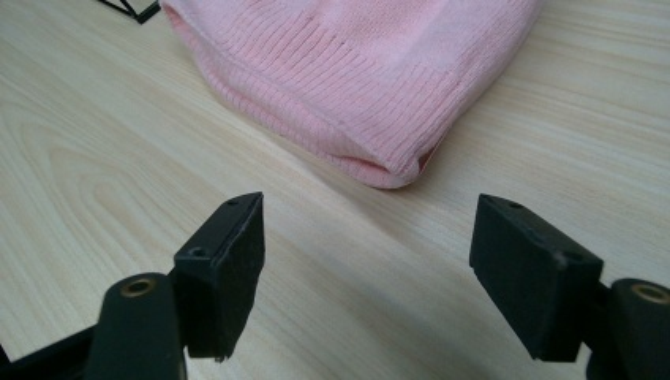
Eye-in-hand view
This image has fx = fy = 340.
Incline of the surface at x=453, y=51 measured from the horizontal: 8°
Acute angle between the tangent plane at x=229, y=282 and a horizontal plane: 83°
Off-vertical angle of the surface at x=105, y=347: 48°
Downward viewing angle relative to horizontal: 59°
